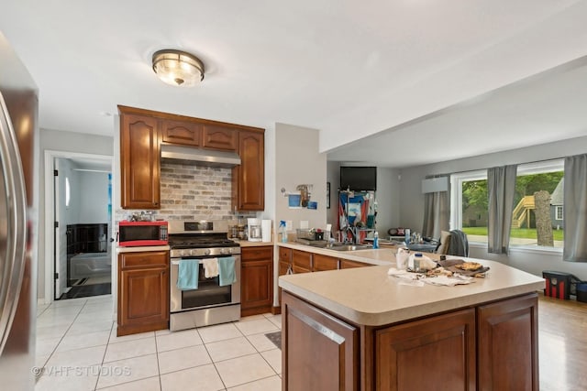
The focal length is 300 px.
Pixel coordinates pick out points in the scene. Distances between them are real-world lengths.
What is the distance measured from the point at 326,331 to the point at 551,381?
2263mm

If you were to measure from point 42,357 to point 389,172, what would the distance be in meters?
6.99

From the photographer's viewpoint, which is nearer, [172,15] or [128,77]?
[172,15]

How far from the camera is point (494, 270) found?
1763 millimetres

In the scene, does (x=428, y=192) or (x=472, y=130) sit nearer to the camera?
(x=472, y=130)

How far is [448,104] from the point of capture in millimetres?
2232

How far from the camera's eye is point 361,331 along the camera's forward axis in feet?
3.37

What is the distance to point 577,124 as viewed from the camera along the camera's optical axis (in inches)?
147

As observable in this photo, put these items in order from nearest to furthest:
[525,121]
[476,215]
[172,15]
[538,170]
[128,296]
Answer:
[172,15]
[128,296]
[525,121]
[538,170]
[476,215]

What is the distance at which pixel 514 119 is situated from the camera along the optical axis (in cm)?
354

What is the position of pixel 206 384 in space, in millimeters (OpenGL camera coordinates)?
(-623, -1357, -2158)

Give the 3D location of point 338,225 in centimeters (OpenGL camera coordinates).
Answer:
(98, -65, -650)

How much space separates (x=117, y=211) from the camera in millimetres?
3408

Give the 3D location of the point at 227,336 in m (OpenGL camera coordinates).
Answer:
(-0.67, -1.42, -3.01)

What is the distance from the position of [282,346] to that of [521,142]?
511cm

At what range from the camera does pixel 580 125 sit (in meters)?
3.82

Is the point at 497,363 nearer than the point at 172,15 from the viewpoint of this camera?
Yes

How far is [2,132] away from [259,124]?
123 inches

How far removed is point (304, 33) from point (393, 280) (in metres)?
1.55

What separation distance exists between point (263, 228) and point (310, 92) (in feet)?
5.76

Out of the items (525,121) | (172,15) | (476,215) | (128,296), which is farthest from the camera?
(476,215)

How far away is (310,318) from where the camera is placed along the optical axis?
49.9 inches

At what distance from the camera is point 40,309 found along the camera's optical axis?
3807 mm
